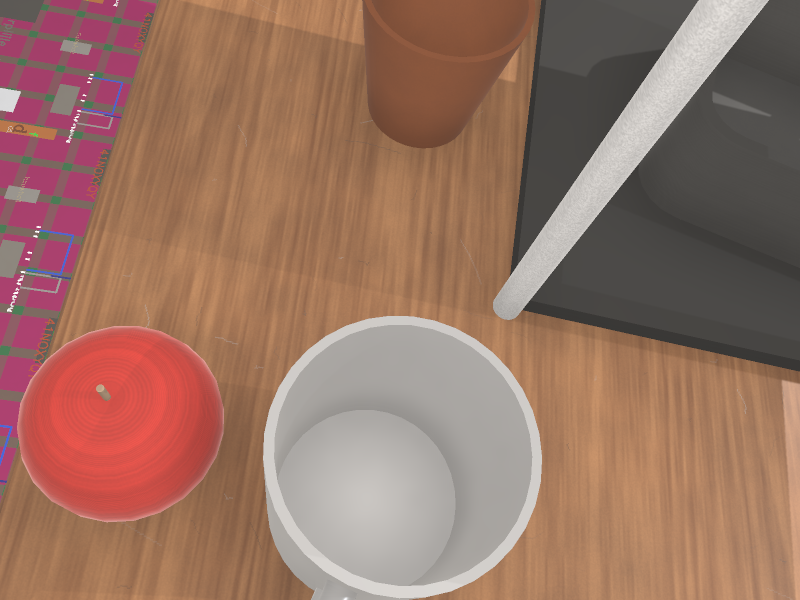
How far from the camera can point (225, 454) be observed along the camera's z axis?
0.986ft

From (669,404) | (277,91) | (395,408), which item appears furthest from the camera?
(277,91)

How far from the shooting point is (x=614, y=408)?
33.6 centimetres

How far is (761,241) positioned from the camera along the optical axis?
0.364 meters

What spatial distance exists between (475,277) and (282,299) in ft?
0.309

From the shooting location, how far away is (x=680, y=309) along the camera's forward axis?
1.148 feet

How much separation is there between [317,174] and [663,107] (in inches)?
7.76

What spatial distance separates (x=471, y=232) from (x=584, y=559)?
16.1cm

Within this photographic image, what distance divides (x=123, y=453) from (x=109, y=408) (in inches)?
0.61

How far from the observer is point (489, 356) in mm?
223

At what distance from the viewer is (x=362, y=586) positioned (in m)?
0.191

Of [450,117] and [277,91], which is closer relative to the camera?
[450,117]

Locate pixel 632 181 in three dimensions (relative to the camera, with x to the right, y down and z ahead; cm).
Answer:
(12.2, -6.2, 37.7)

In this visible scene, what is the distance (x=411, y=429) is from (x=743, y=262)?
0.635 ft

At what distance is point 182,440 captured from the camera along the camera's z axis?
0.808 ft

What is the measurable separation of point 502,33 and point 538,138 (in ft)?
0.191

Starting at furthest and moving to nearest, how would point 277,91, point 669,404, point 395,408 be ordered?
point 277,91
point 669,404
point 395,408

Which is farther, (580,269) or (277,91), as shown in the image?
(277,91)

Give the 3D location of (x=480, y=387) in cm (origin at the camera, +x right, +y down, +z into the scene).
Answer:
(2.7, 2.9, 23.9)

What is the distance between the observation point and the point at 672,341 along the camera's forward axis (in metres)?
0.353

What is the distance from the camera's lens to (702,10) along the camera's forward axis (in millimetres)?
177

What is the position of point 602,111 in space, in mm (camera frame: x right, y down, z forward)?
(110, -103, 393)
